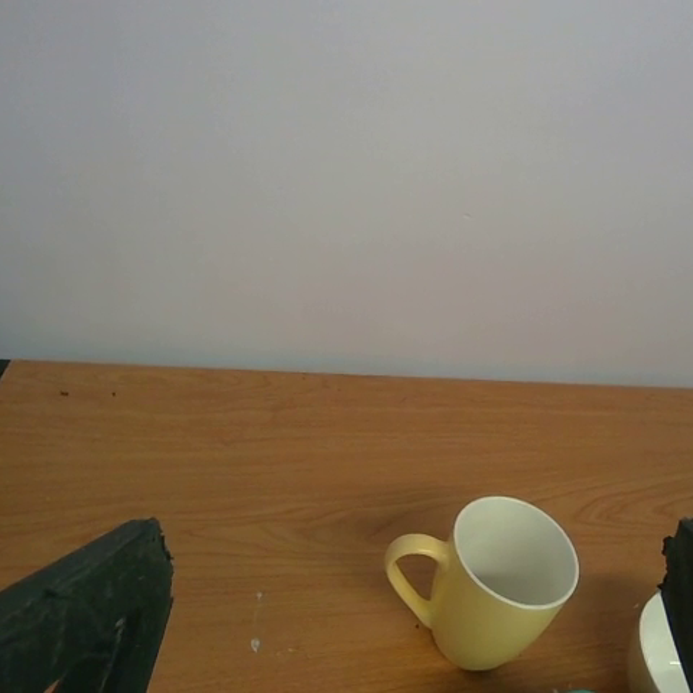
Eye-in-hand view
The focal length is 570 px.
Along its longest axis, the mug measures 113 mm.
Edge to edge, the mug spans 81 mm.
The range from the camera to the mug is 390 mm.
